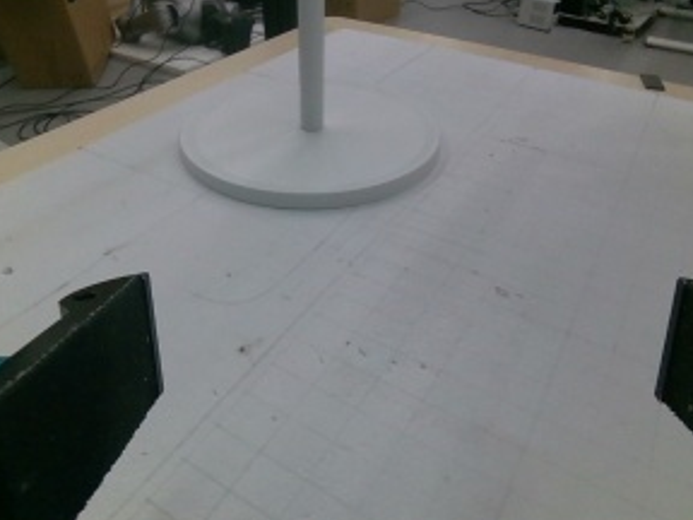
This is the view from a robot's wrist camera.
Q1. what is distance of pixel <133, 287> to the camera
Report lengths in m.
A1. roughly 0.086 metres

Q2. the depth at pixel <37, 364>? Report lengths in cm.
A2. roughly 6.3 centimetres

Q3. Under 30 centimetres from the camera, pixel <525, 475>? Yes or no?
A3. yes

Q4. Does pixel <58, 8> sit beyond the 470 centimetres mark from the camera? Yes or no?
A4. no

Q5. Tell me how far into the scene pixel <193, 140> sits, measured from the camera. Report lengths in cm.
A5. roughly 41.0 centimetres

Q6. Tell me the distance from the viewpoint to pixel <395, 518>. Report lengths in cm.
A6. roughly 19.9 centimetres

